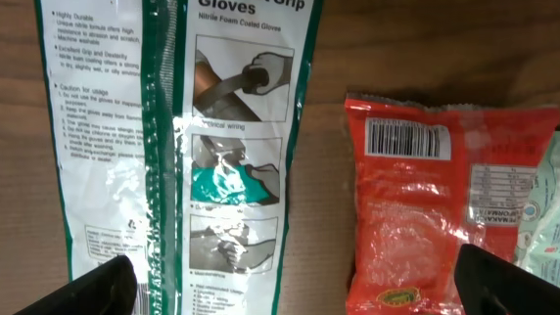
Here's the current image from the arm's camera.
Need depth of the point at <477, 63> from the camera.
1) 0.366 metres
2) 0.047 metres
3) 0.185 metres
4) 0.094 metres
3) 0.185 metres
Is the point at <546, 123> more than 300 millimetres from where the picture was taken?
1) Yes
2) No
2) No
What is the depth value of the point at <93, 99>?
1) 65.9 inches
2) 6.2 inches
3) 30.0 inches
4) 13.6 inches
2) 6.2 inches
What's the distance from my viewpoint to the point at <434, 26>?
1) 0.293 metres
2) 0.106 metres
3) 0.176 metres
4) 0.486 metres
3) 0.176 metres
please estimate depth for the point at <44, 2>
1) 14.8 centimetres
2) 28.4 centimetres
1) 14.8 centimetres
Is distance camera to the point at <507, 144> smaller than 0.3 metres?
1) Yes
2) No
1) Yes
